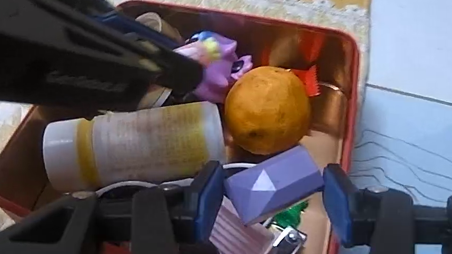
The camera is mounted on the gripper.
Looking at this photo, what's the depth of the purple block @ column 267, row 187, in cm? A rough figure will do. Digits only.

14

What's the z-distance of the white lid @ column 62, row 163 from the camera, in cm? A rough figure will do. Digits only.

19

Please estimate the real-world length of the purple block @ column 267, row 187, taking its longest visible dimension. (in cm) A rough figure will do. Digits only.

3

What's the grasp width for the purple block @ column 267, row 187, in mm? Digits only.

19

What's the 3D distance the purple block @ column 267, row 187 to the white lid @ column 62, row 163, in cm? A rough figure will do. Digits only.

13

